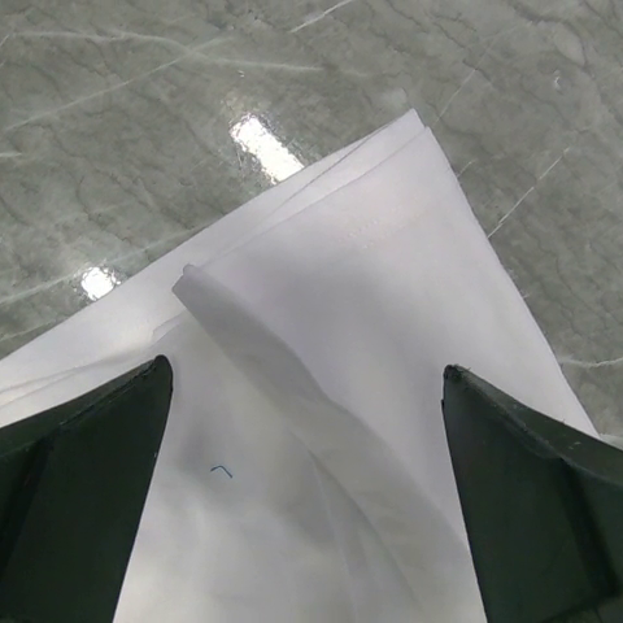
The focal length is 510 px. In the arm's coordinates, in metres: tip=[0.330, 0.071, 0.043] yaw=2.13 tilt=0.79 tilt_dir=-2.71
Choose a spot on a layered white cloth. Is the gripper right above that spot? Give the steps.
Layered white cloth: at (391, 260)
Where the gripper would land: (298, 357)
Error right in the image ≈ 0.032 m
Error up in the image ≈ 0.034 m
Image right, in the arm's axes = (cos(yaw), sin(yaw)) = (cos(2.13), sin(2.13)) = (-0.531, 0.848)
Image up, in the arm's axes = (-sin(yaw), cos(yaw)) = (-0.848, -0.531)
Move = error right · image right + error up · image up = 0.032 · (-0.531, 0.848) + 0.034 · (-0.848, -0.531) = (-0.046, 0.009) m
Goal = tip + move = (0.330, 0.071) + (-0.046, 0.009) = (0.284, 0.080) m
Length of the move = √((-0.046)² + 0.009²) = 0.047 m
Lined up (within 0.02 m)? 0.047 ≥ 0.02, so no
